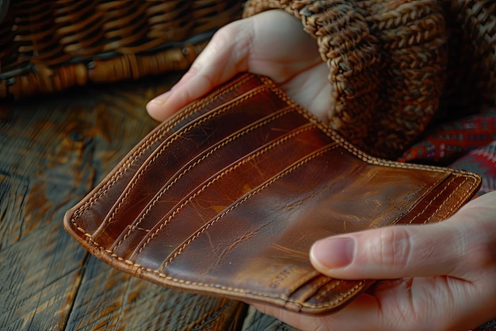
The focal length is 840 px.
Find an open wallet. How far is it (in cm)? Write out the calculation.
Location: (251, 201)
Endpoints: (67, 213), (479, 185)
Apparent size = √((479 - 67)² + (213 - 185)²) = 413 px
Physical size ≈ 18.5 cm
Depth = focal length × physical size / apparent size = 840 × 18.5 / 413 = 37.6 cm
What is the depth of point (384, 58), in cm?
43.8
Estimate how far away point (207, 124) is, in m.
0.40
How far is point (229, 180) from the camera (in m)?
0.39
